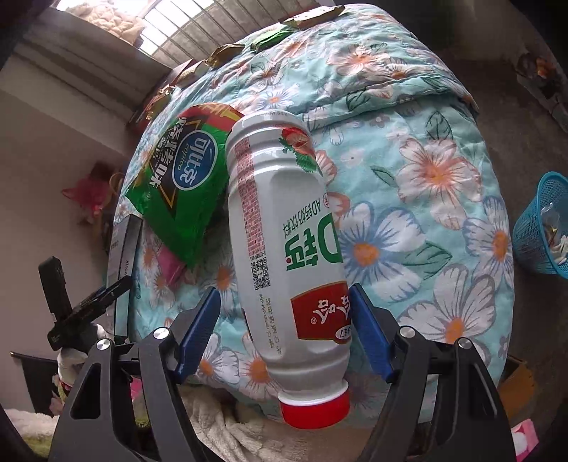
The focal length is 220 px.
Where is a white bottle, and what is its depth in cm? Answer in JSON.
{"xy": [284, 248], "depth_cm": 8.1}
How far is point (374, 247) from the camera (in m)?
0.128
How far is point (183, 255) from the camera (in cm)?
19.3
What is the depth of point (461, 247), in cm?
9.9
